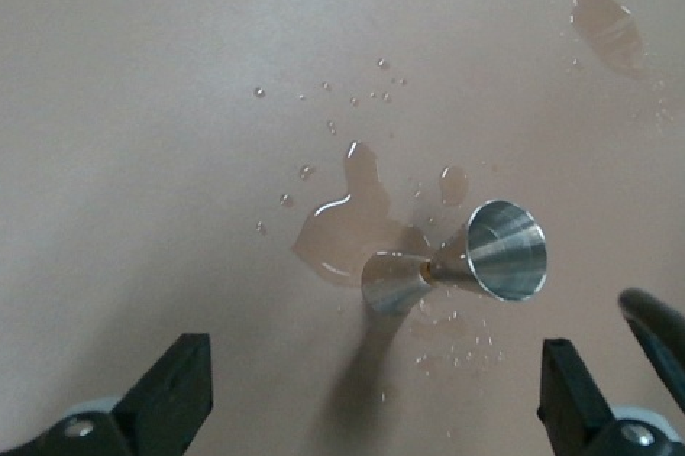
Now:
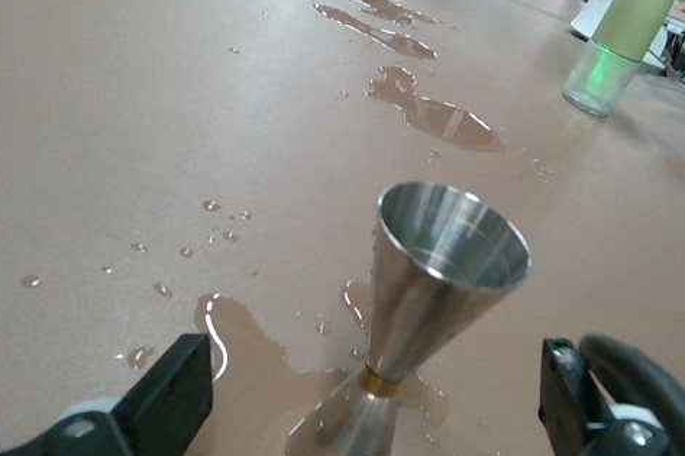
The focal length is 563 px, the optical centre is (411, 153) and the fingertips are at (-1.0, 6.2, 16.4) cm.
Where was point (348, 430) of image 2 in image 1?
[404, 282]
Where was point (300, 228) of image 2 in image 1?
[436, 106]
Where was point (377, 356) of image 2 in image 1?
[435, 263]
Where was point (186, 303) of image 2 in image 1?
[339, 141]
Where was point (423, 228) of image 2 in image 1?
[499, 222]
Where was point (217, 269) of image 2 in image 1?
[368, 122]
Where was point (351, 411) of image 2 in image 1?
[409, 277]
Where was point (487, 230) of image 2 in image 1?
[533, 252]
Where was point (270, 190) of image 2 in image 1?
[429, 62]
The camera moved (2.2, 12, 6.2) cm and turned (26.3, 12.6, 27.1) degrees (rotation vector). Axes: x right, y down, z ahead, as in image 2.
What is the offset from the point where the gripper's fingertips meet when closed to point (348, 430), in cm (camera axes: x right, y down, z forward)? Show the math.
Match in image 1: (404, 282)
Lens distortion: small
Without the rotation = (404, 282) rotated by (-26.3, -12.6, -27.1) degrees = (412, 625)
Shift in y = 625 - 430 = 195 px
Pixels from centre = 625 - 153 = 472 px
Depth = (focal length * move down - pixels from centre * move ahead) / shift = (563 * 12 - 472 * 6.2) / 195 = (6756 - 2926.4) / 195 = 3829.6 / 195 = 19.6 cm
Right of the camera = (x - centre x) * depth / focal length = (348 - 411) * 19.6 / 563 = -2.2 cm
Down from the camera = (y - centre y) * depth / focal length = (430 - 153) * 19.6 / 563 = 9.6 cm
Offset = (right, down, depth) - fingertips = (-2.2, 9.6, 19.6) - (-1.0, 6.2, 16.4) = (-1.2, 3.4, 3.2) cm
Would closing now pinch that exact spot? no
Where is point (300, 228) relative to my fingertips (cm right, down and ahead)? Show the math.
Match in image 1: (436, 106)
Lens distortion: small
Without the rotation = (436, 106) rotated by (-26.3, -12.6, -27.1) degrees = (350, 391)
Shift in y = 391 - 228 = 163 px
Pixels from centre = 391 - 153 = 238 px
Depth = (focal length * move down - pixels from centre * move ahead) / shift = (563 * 12 - 238 * 6.2) / 163 = (6756 - 1475.6) / 163 = 5280.4 / 163 = 32.4 cm
Right of the camera = (x - centre x) * depth / focal length = (300 - 411) * 32.4 / 563 = -6.4 cm
Down from the camera = (y - centre y) * depth / focal length = (228 - 153) * 32.4 / 563 = 4.3 cm
Offset = (right, down, depth) - fingertips = (-6.4, 4.3, 32.4) - (-1.0, 6.2, 16.4) = (-5.4, -1.9, 16.0) cm
Would closing now pinch that exact spot? no
